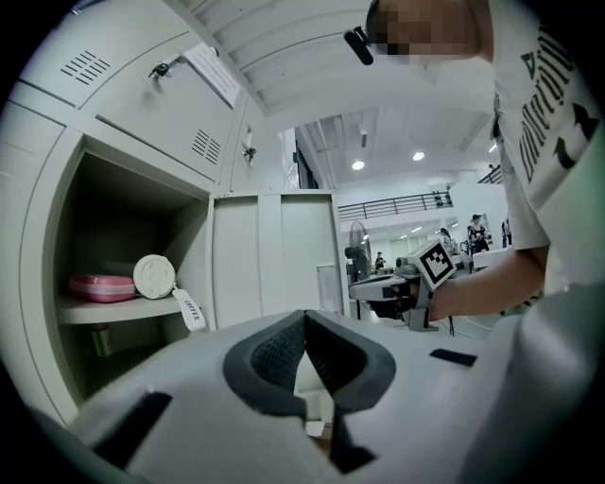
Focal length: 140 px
Please report the distance between the lens and point x=206, y=189.
[1] 23.9cm
[2] 36.1cm
[3] 54.6cm
1
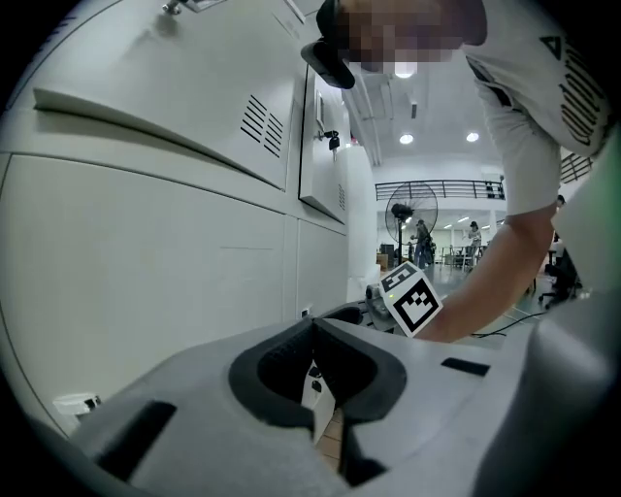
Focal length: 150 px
Please report the distance between the lens and point x=420, y=161.
[1] 822.9cm
[2] 450.4cm
[3] 2746.9cm
[4] 1503.5cm
2
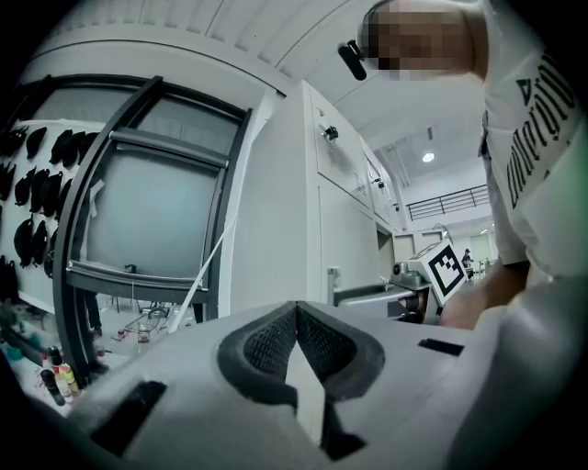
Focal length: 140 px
Please report the distance between the lens and point x=225, y=252.
[1] 64.4cm
[2] 282.7cm
[3] 172.6cm
[4] 105.4cm
1
